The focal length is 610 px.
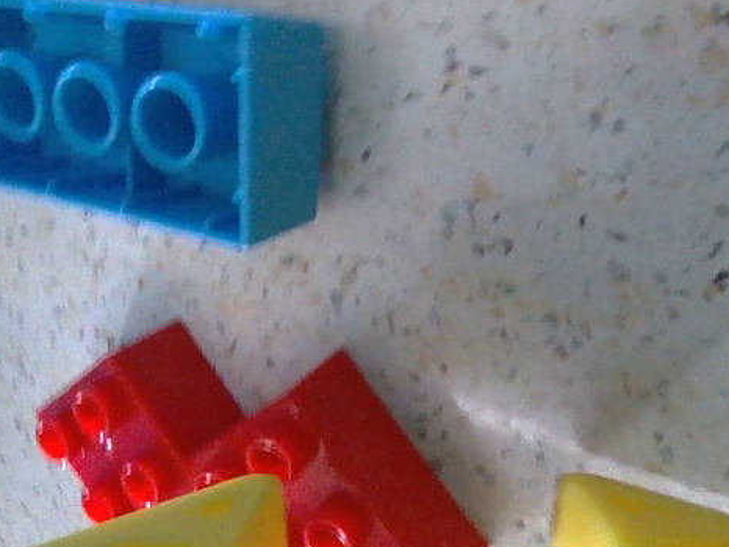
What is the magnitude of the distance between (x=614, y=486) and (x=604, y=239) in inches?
1.37

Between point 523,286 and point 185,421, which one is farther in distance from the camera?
point 185,421

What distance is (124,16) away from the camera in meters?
0.09

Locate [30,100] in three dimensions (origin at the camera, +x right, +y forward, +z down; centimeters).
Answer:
(-5.5, 10.5, -2.9)

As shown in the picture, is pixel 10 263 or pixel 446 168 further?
pixel 10 263

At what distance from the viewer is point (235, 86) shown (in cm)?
8.8

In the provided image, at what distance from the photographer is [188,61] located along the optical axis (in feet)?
0.31

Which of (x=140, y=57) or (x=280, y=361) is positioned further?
(x=280, y=361)

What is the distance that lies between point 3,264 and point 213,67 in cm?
9.4

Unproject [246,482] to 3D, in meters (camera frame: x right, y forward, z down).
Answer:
(-0.016, 0.086, 0.029)

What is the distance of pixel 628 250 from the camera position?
0.09 m

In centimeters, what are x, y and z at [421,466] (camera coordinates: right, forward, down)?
(1.1, 11.3, 3.6)

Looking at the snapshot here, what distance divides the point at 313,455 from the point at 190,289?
0.152ft

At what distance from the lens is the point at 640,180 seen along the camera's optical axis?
0.08 metres

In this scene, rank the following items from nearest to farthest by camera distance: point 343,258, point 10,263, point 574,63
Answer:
1. point 574,63
2. point 343,258
3. point 10,263

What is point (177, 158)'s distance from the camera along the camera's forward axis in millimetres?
91

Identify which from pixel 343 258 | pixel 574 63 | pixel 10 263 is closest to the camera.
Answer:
pixel 574 63

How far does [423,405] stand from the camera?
0.364 feet

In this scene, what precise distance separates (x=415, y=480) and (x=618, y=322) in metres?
0.05

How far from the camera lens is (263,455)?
0.10 m

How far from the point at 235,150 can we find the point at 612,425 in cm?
7.2

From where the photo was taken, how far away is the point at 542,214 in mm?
91

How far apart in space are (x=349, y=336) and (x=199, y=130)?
0.05 metres
